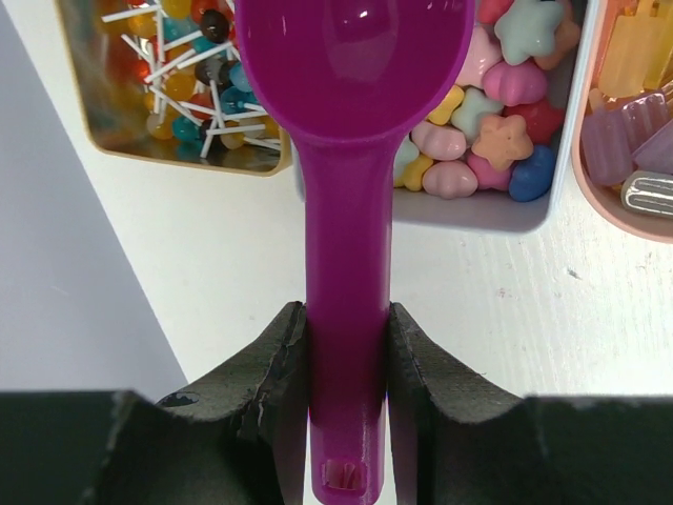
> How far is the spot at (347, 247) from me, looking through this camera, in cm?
11.9 cm
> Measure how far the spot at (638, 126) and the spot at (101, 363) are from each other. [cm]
38.5 cm
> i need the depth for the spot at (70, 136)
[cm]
31.7 cm
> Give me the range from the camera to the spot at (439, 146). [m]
0.197 m
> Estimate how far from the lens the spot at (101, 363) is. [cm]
36.7 cm
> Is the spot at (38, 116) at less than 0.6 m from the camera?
yes
